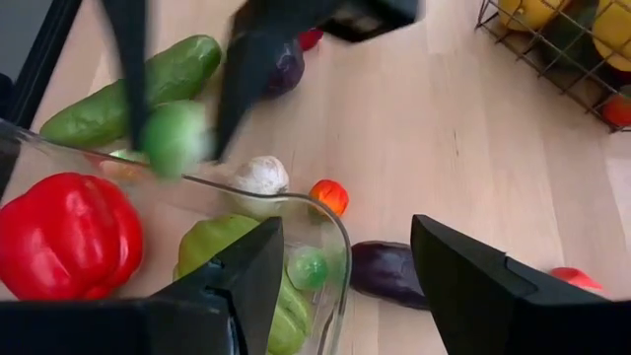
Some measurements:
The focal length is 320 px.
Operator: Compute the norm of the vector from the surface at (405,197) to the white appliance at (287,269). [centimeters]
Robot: Not in view
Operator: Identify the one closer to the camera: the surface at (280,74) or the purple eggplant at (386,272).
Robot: purple eggplant at (386,272)
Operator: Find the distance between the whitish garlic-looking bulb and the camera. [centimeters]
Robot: 23.3
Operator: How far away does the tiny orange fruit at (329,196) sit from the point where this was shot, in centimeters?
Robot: 24.0
